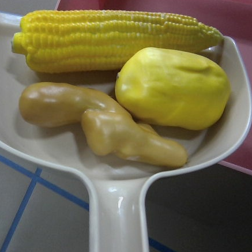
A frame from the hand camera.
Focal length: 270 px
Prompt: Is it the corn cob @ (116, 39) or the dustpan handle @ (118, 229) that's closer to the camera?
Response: dustpan handle

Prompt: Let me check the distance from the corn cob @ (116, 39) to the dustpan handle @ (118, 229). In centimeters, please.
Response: 14.7

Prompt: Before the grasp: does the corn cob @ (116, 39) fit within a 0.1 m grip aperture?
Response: Yes

